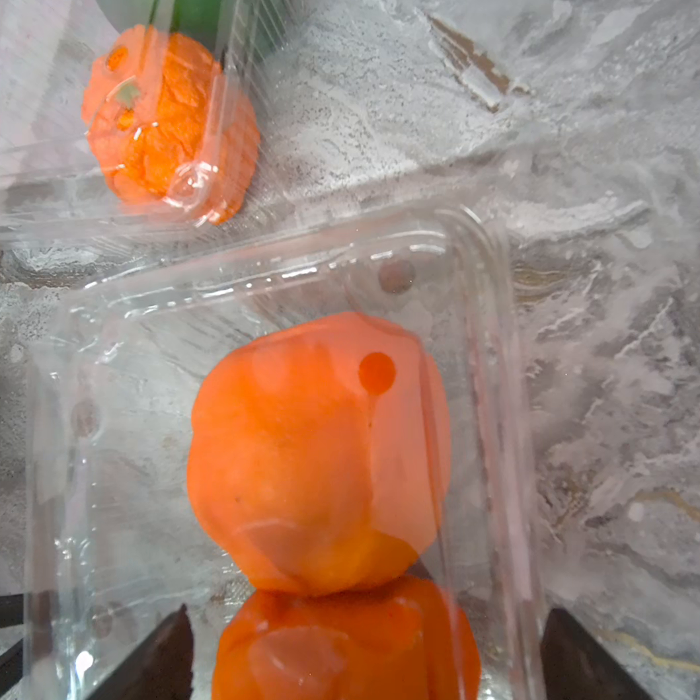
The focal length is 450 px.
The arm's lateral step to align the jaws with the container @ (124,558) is eleven centimetres to the left.
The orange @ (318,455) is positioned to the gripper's left.
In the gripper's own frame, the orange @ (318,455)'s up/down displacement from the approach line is two centimetres up.
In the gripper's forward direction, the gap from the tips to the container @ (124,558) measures nine centimetres.
